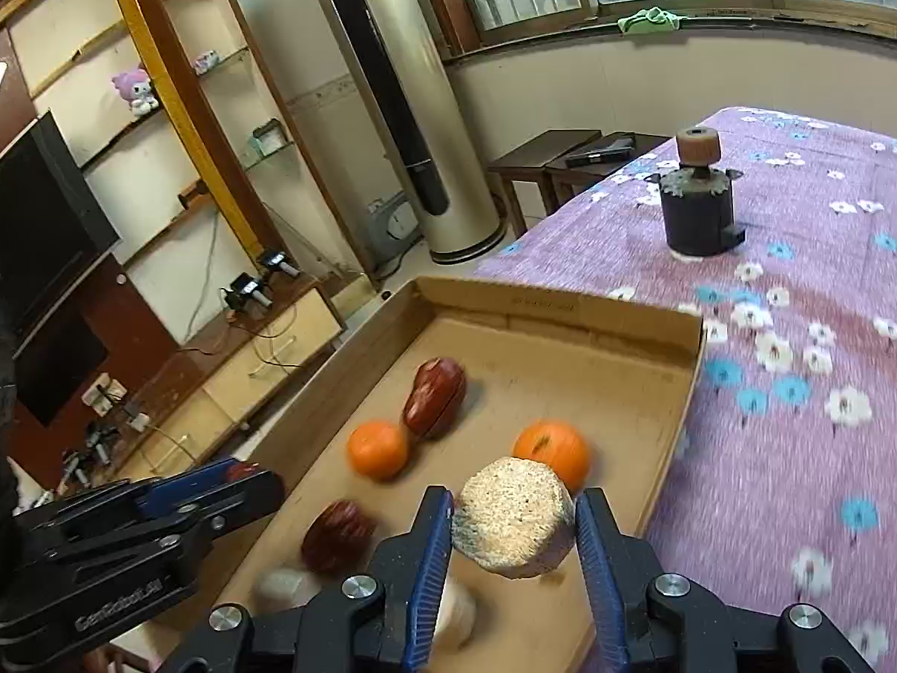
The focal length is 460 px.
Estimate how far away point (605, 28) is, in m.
1.120
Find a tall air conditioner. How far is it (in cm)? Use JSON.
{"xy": [381, 27], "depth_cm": 129.2}
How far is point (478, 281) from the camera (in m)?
0.288
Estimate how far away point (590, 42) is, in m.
1.197
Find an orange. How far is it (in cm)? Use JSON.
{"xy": [559, 446], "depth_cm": 20.0}
